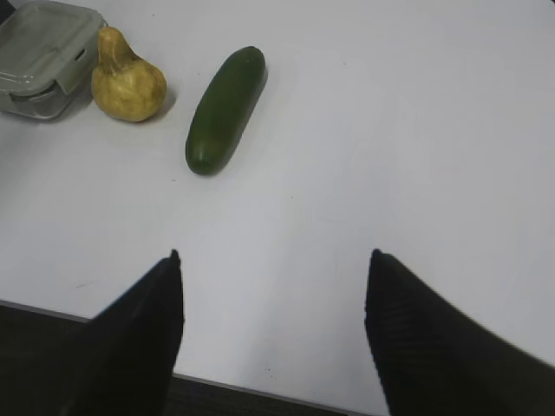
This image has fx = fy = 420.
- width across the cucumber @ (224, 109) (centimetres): 5.5
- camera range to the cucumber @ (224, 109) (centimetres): 41.8
